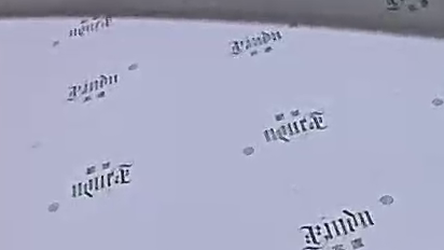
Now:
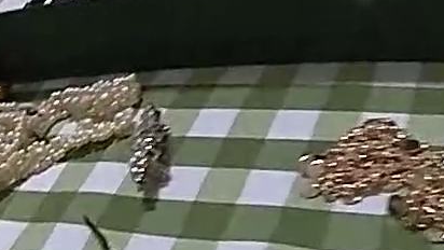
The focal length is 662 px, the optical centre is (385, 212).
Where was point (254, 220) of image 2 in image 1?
out of view
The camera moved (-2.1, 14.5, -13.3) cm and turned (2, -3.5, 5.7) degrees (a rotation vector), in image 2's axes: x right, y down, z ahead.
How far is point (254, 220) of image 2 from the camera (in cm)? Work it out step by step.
Match in image 1: out of view, so can't triangulate
Depth: about 18.2 cm
